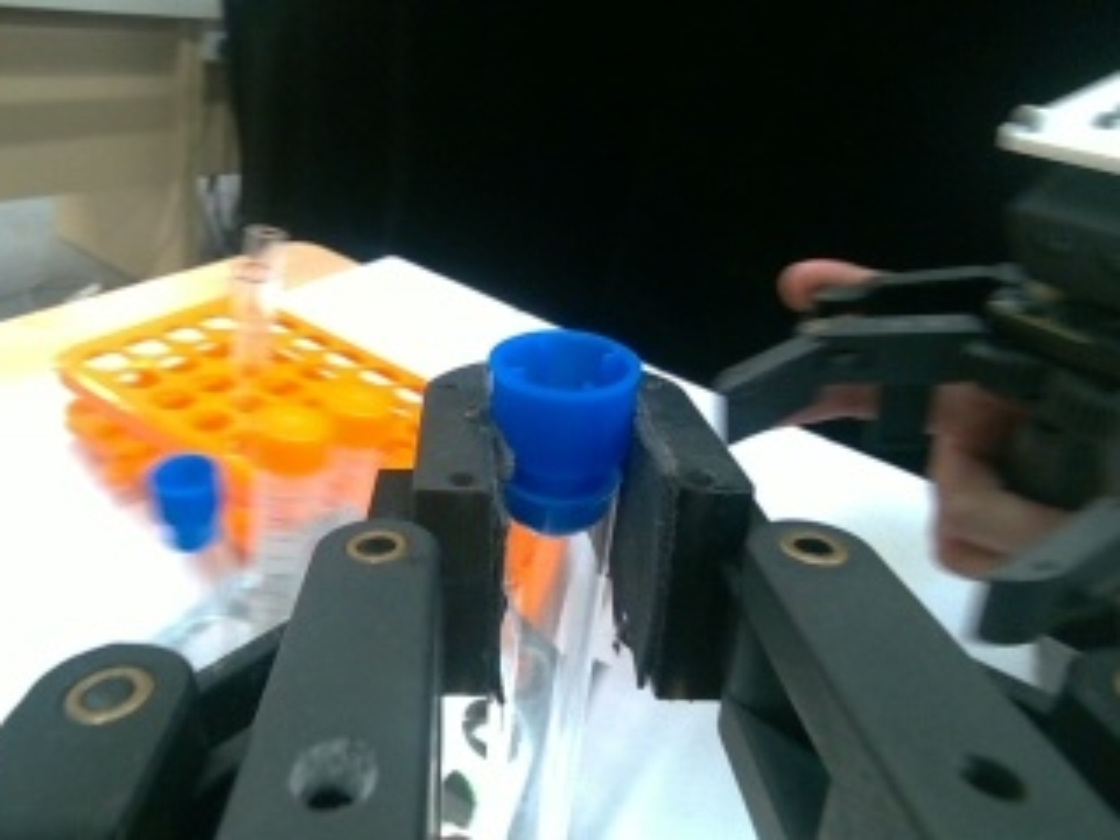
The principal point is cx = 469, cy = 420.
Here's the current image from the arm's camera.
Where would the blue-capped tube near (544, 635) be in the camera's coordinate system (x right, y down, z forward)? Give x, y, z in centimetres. (1.1, 3.1, 11.0)
